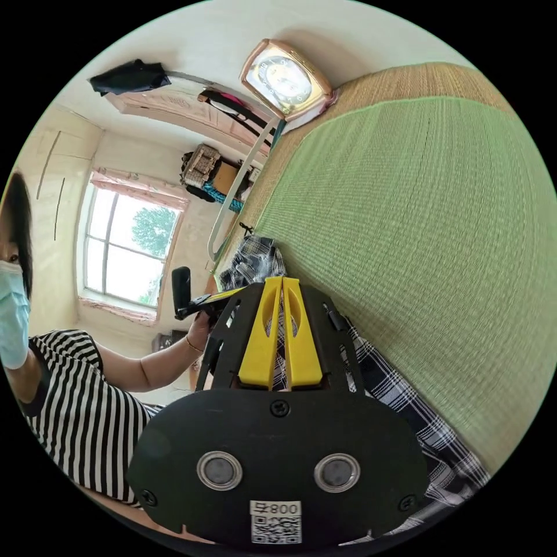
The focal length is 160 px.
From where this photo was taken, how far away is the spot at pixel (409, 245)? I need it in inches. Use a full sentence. Relative to the camera, the spot at pixel (409, 245) sits at a depth of 5.9 inches.
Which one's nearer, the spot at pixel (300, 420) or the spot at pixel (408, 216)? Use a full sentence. In this photo, of the spot at pixel (300, 420) and the spot at pixel (408, 216), the one closer to the camera is the spot at pixel (300, 420).
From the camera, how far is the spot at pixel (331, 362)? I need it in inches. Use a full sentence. The camera sees the spot at pixel (331, 362) at a depth of 2.5 inches.
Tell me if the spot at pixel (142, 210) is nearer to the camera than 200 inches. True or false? true
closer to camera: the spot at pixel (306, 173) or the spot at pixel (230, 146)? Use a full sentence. When the spot at pixel (306, 173) and the spot at pixel (230, 146) are compared by distance to the camera, the closer is the spot at pixel (306, 173).
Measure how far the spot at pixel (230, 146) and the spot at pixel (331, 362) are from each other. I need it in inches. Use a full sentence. Measured point to point, the spot at pixel (230, 146) and the spot at pixel (331, 362) are 78.3 inches apart.
